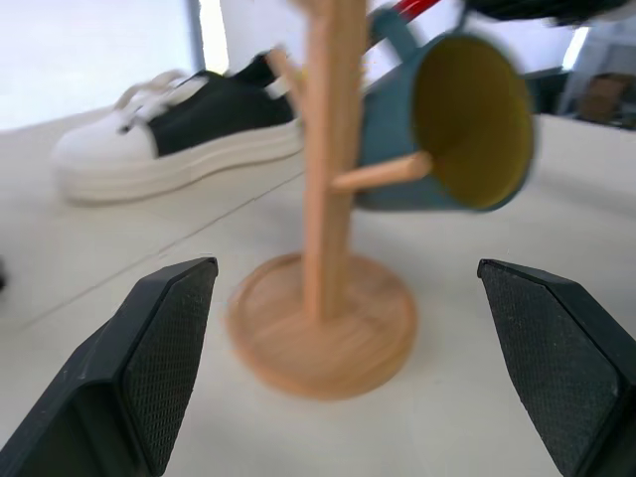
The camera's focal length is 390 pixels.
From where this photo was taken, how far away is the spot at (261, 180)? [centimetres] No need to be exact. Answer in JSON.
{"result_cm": 43}
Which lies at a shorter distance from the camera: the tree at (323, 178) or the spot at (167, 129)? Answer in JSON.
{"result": "tree at (323, 178)"}
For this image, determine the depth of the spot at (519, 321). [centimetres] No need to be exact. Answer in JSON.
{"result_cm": 8}
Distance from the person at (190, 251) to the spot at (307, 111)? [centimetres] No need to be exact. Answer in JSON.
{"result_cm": null}
